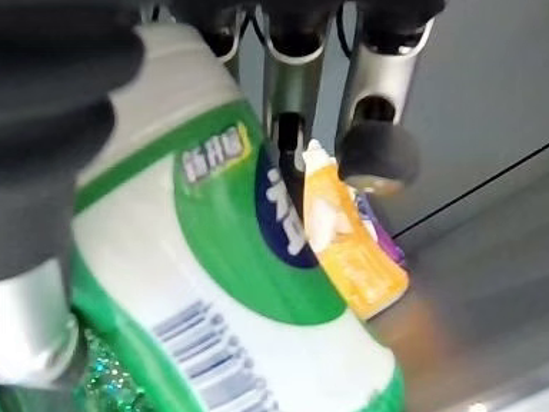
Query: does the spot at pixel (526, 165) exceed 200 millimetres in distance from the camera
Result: yes
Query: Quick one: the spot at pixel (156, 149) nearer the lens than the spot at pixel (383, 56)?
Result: yes
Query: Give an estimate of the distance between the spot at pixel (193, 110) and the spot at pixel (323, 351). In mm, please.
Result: I get 51 millimetres.
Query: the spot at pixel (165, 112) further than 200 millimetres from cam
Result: no
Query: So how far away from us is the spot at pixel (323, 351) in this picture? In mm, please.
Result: It's 85 millimetres away.
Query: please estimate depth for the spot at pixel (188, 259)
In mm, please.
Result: 81 millimetres from the camera.
